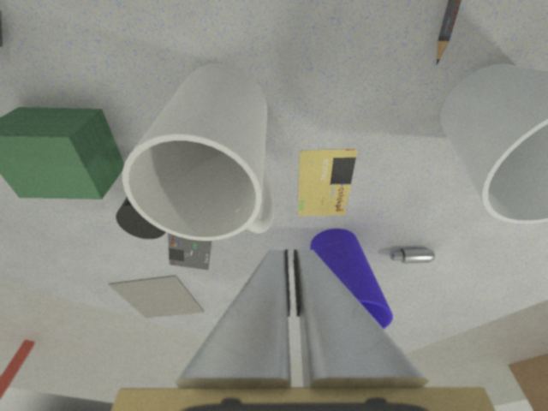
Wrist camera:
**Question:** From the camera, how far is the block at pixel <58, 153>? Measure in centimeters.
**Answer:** Looks like 20.7 centimeters.

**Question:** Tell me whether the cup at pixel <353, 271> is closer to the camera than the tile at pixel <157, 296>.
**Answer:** Yes

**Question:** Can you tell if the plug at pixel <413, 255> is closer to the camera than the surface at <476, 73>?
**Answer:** No

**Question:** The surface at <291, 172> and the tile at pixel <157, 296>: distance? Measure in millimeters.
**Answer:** About 311 millimeters, straight-line.

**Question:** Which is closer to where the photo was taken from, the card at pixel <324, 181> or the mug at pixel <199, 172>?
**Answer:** Pretty sure it's the mug.

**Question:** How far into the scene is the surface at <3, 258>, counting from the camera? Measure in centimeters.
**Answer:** I'd say 37.7 centimeters.

